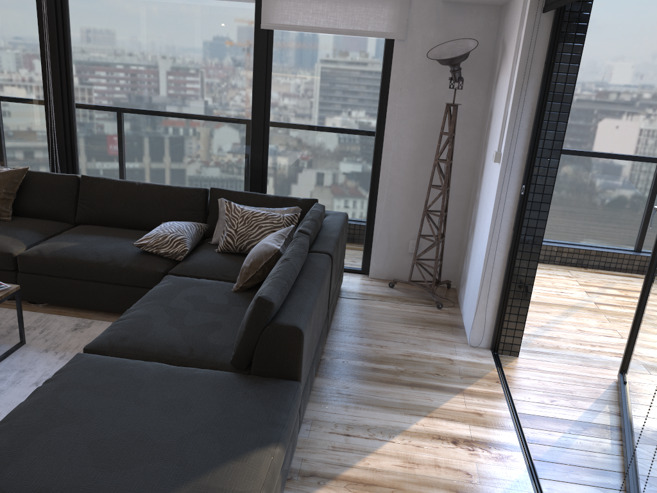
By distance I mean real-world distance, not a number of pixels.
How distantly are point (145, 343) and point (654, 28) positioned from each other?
40240 mm

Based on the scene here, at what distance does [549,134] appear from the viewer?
10.2 ft

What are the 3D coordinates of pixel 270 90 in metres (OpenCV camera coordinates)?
(-0.44, -1.24, 4.27)

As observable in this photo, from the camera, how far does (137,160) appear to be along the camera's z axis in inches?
180

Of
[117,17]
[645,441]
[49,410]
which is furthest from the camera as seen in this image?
[117,17]

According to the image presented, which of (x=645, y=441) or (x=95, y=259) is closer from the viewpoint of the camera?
(x=645, y=441)

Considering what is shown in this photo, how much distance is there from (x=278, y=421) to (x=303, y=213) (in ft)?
6.72

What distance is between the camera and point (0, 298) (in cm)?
290

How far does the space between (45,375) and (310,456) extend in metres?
1.44

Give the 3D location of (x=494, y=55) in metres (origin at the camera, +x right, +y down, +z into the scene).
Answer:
(1.13, -1.35, 3.86)

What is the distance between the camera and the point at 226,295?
3.08 meters

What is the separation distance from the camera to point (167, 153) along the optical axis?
453 cm

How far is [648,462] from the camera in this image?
2229 mm

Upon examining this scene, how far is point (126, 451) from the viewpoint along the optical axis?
1.83 m

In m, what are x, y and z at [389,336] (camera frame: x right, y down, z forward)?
(0.39, 0.51, 3.59)

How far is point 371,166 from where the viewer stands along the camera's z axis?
436 cm

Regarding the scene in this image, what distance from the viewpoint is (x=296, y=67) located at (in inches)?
166

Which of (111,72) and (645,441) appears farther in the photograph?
(111,72)

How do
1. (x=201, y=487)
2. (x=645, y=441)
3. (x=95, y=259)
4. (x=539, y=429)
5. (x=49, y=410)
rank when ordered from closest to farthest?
(x=201, y=487) → (x=49, y=410) → (x=645, y=441) → (x=539, y=429) → (x=95, y=259)

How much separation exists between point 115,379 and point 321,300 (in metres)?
1.05

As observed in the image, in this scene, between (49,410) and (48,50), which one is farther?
(48,50)

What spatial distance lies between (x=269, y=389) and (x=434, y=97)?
2644 mm

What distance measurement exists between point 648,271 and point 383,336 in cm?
154
